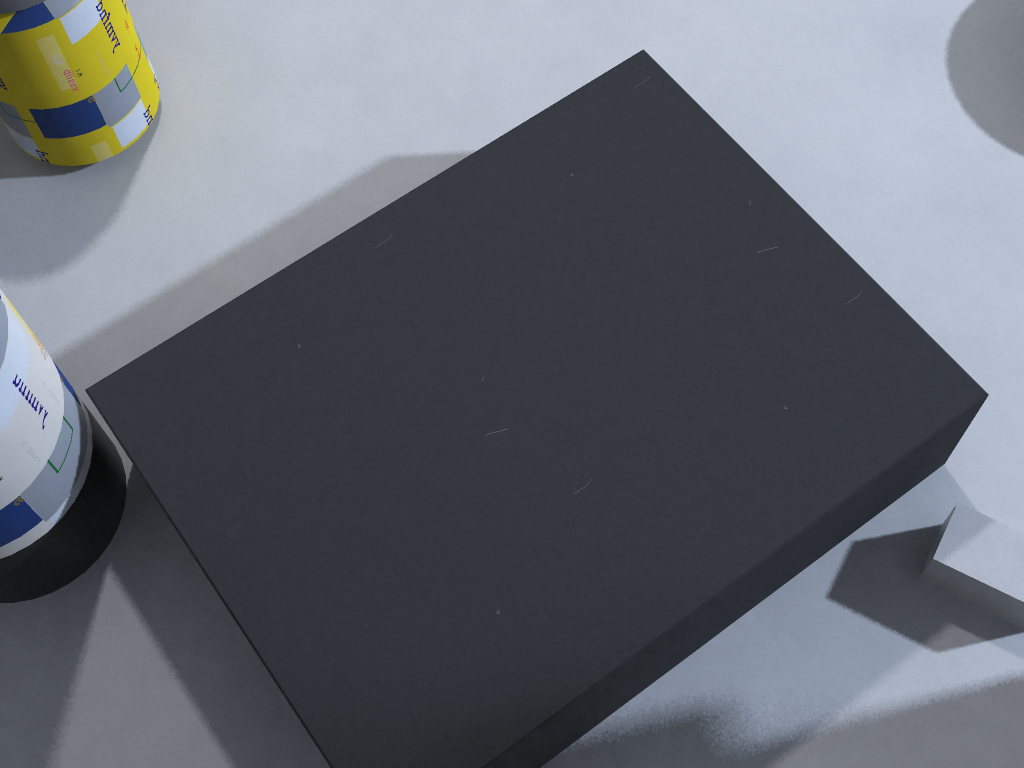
Operator: the depth at the box near column 534, row 431 (cm)? Round it.
Robot: 43 centimetres
Operator: Does the camera see the surface at column 70, row 408 at a greater distance than the surface at column 132, row 258?
Robot: no
Operator: Not the pixel distance, the real one: how far is the box near column 534, row 431 from the surface at column 132, row 258 (cm)? Round it.
Robot: 20 centimetres
Operator: Which one is farther, camera-wise: the surface at column 930, row 471 or the surface at column 598, row 569?
Robot: the surface at column 930, row 471
Operator: What distance is the surface at column 341, row 489 from the camera at (cm)? Round it.
Robot: 43 centimetres
Operator: Does the gap between the lens and the surface at column 958, row 112 exceed 90 centimetres?
Robot: no
